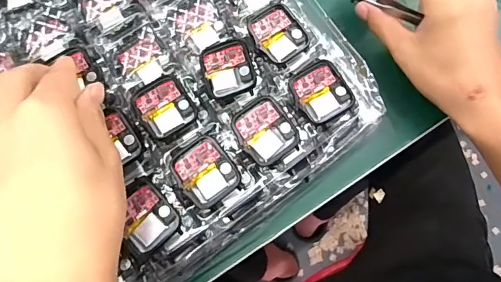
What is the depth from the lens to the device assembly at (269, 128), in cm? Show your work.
Edge pixels: (244, 110), (280, 161)
Physical span parallel to the image plane ≈ 4.4 cm
Span in pixels = √((280 - 244)² + (161 - 110)²) = 62 px
Focal length ≈ 410 px
Depth = focal length · physical span / span in pixels = 410 · 4.4 / 62 = 29.1 cm
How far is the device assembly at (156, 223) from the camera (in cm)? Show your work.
Edge pixels: (147, 182), (147, 255)
Physical span parallel to the image plane ≈ 4.9 cm
Span in pixels = 255 - 182 = 73 px
Depth = focal length · physical span / span in pixels = 410 · 4.9 / 73 = 27.5 cm
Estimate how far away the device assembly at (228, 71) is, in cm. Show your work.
Edge pixels: (218, 44), (237, 95)
Physical span parallel to the image plane ≈ 4.1 cm
Span in pixels = √((237 - 218)² + (95 - 44)²) = 54 px
Depth = focal length · physical span / span in pixels = 410 · 4.1 / 54 = 31.1 cm
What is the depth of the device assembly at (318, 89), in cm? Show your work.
Edge pixels: (304, 68), (337, 117)
Physical span parallel to the image plane ≈ 4.3 cm
Span in pixels = √((337 - 304)² + (117 - 68)²) = 59 px
Depth = focal length · physical span / span in pixels = 410 · 4.3 / 59 = 29.9 cm
